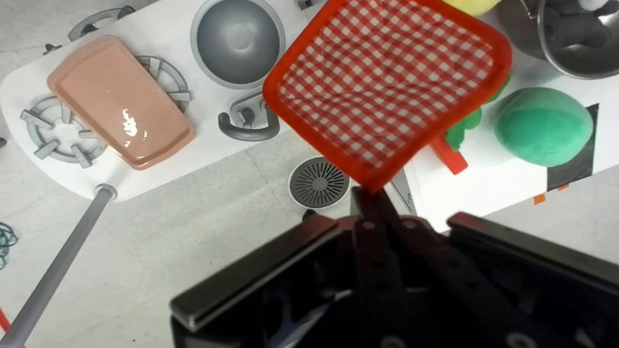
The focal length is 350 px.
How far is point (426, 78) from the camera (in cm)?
15.7
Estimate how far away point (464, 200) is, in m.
0.372
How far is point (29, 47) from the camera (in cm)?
99.7
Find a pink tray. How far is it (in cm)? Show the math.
Position in the image: (113, 94)
Opposite edges: (93, 130), (152, 78)
Size in pixels = sqrt((152 - 93)^2 + (130 - 78)^2) = 79 px
Physical size ≈ 14.7 cm
Distance = focal length * physical size / size in pixels = 350 * 14.7 / 79 = 65.1 cm
